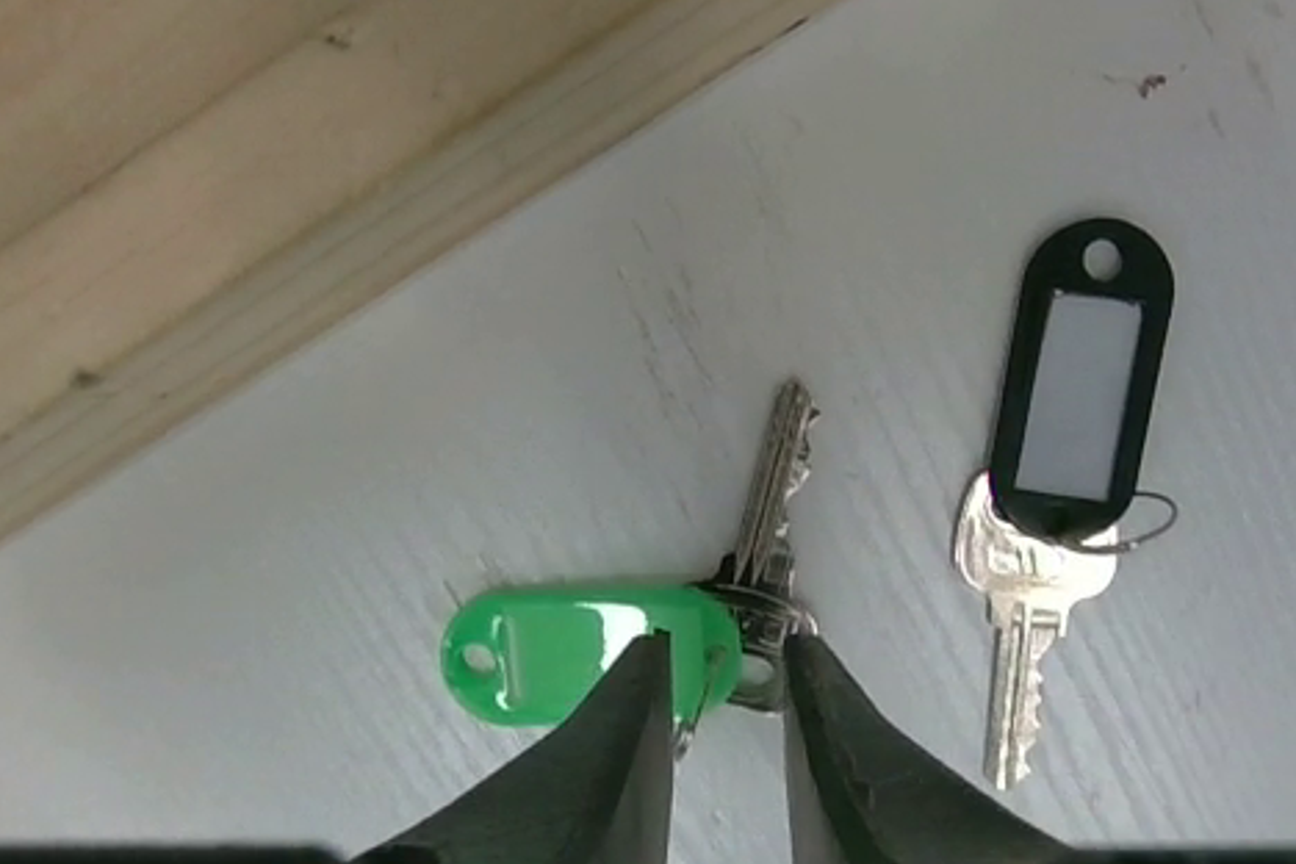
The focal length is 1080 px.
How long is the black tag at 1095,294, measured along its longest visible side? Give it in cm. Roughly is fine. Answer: ~5 cm
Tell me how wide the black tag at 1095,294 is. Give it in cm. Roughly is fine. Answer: ~2 cm
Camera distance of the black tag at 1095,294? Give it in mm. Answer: ~162 mm
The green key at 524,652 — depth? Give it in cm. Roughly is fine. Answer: ~17 cm
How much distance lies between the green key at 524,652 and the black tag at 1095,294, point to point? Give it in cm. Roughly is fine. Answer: ~10 cm
